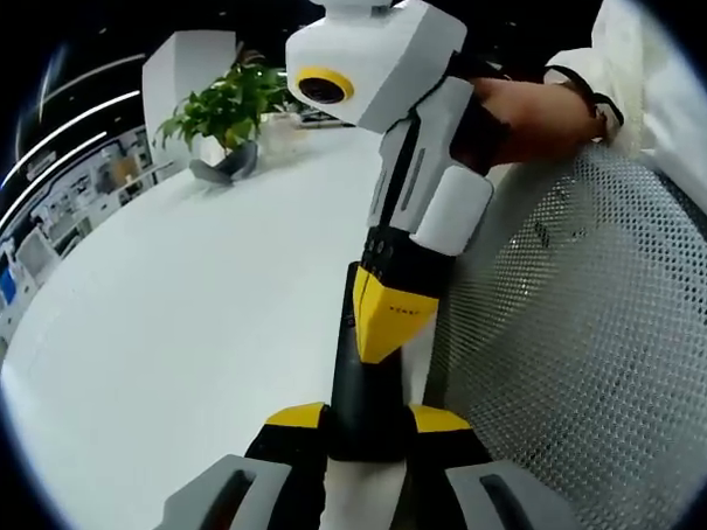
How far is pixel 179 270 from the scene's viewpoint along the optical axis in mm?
244

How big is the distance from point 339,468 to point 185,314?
186 mm

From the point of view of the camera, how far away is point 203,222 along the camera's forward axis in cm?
34.8

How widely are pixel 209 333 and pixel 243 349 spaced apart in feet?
0.131

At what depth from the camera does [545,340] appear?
93 millimetres

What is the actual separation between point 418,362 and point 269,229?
0.787 ft

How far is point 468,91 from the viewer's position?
66mm

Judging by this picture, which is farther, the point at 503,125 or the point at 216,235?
the point at 216,235

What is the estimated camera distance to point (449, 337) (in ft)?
0.551

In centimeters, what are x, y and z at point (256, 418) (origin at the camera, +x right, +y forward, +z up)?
(-5.9, 11.7, -8.9)

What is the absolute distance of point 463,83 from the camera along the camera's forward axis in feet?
0.215

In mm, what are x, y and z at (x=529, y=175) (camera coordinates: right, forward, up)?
(128, 140, 69)

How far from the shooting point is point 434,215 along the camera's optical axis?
78mm

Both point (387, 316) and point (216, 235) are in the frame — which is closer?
point (387, 316)

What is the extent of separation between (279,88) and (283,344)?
2.246 ft

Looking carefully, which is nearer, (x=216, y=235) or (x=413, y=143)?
(x=413, y=143)

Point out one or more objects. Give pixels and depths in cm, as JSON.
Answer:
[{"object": "potted plant", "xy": [223, 110], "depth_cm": 46.1}, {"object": "slim black remote", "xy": [364, 378], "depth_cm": 11.4}]

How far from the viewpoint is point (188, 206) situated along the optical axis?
0.433 metres
